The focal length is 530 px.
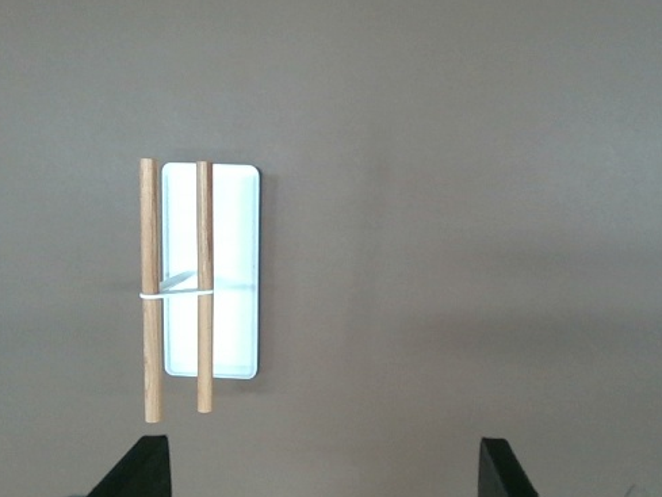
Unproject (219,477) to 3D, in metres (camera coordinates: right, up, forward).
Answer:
(-0.133, -0.274, 0.622)

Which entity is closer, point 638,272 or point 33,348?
point 638,272

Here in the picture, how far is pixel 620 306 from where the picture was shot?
568mm

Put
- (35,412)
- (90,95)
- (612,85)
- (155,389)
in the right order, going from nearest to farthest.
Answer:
1. (155,389)
2. (612,85)
3. (90,95)
4. (35,412)

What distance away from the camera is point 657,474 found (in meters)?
0.583

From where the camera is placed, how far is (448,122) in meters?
0.564

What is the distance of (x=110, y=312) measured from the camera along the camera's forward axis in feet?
2.008

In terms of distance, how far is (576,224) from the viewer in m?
0.564

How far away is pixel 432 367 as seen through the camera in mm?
591

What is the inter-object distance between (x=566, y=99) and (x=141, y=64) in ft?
1.503

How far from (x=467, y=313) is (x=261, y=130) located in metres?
0.304

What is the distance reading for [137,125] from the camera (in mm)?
589

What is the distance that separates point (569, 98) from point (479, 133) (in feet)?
0.332

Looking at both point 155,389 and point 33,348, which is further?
point 33,348

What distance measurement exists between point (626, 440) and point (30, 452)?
708 millimetres

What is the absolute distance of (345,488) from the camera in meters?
0.612

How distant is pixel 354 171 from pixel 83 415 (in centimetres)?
42.9

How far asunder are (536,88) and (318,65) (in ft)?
0.767

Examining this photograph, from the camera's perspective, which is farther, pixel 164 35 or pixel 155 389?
pixel 164 35

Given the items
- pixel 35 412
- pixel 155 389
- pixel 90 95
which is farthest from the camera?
pixel 35 412

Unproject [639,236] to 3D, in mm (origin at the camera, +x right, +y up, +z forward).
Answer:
(340, 14, 560)

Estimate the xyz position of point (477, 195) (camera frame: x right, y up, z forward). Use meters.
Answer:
(0.160, 0.058, 0.569)

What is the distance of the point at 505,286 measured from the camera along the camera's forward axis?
57.6 cm
